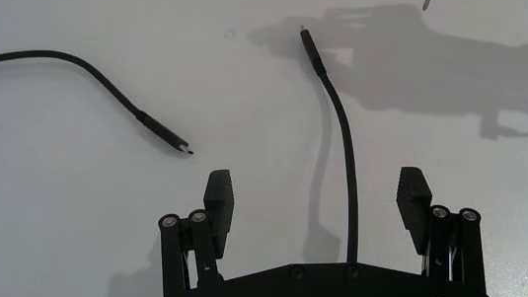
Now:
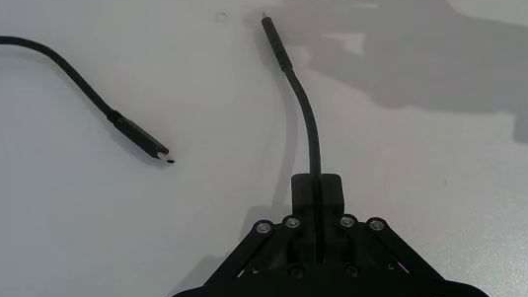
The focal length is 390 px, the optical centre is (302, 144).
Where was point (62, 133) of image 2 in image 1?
[96, 130]
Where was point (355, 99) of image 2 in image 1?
[347, 102]
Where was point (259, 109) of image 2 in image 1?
[265, 110]
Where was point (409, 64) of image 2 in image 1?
[391, 74]
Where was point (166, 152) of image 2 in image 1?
[186, 144]
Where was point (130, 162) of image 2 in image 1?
[156, 154]
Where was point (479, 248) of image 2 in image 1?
hidden
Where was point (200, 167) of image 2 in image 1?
[216, 158]
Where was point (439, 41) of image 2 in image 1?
[417, 56]
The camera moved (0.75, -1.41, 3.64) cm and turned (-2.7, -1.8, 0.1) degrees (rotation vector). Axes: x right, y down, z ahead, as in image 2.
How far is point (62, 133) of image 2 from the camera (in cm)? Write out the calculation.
Match in image 1: (96, 130)
Lens distortion: small
Corrected for the turn = (96, 130) rotated by (2.7, 1.8, -0.1) degrees = (111, 112)
Shift in x = 111 - 62 = 49 px
Pixels from centre = 111 - 302 = -191 px
Depth = (focal length * move right - pixels from centre * move ahead) / shift = (390 * 0.75 - (-191) * 3.64) / 49 = (292.5 - (-695.24)) / 49 = 987.74 / 49 = 20.2 cm
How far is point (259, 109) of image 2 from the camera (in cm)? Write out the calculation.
Match in image 1: (265, 110)
Lens distortion: small
Corrected for the turn = (265, 110) rotated by (2.7, 1.8, -0.1) degrees = (277, 92)
Shift in x = 277 - 259 = 18 px
Pixels from centre = 277 - 302 = -25 px
Depth = (focal length * move right - pixels from centre * move ahead) / shift = (390 * 0.75 - (-25) * 3.64) / 18 = (292.5 - (-91)) / 18 = 383.5 / 18 = 21.3 cm
